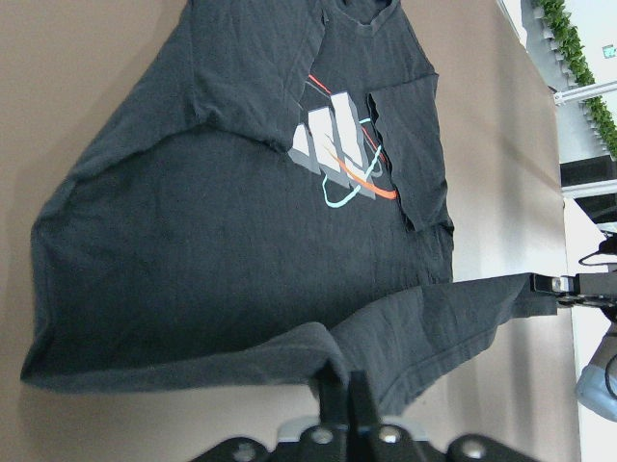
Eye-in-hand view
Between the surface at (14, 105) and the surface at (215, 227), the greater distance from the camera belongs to the surface at (215, 227).
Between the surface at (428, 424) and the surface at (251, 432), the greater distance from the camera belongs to the surface at (428, 424).
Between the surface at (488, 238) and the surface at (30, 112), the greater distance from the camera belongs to the surface at (488, 238).
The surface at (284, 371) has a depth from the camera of 17.9 cm.
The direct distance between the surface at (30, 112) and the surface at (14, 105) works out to 0.9 cm.
